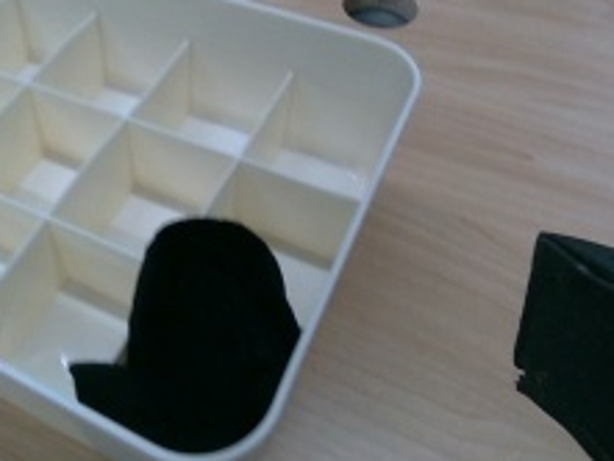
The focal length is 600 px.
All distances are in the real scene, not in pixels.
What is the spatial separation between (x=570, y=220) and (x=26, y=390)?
0.876ft

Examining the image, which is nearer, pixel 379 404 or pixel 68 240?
pixel 68 240

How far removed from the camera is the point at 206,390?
0.677 feet

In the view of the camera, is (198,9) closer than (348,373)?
No

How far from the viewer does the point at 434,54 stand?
0.395 metres

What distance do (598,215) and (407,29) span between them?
6.56 inches

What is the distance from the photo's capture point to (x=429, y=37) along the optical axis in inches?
15.89

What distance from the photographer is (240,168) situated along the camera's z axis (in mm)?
259

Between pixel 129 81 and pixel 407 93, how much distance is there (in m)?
0.160

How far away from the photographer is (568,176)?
0.343m

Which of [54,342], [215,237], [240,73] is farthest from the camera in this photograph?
[240,73]

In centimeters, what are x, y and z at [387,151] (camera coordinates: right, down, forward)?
(2.8, -2.9, 23.0)

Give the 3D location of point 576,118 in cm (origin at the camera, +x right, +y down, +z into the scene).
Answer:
(14.9, -6.4, 37.1)

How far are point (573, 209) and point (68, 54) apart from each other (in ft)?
0.884

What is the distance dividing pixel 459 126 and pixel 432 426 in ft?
0.575

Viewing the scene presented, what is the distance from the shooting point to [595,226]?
1.064 feet

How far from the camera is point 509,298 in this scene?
293 mm

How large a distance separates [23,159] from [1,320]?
0.101m

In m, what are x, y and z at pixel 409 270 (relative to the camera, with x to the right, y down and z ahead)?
(0.046, 0.019, 0.295)

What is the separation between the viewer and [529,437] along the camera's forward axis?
0.256 m

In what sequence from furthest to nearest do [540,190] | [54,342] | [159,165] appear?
[540,190] → [159,165] → [54,342]

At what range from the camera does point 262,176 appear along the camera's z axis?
25.7 cm

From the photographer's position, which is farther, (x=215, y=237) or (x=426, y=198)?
(x=426, y=198)
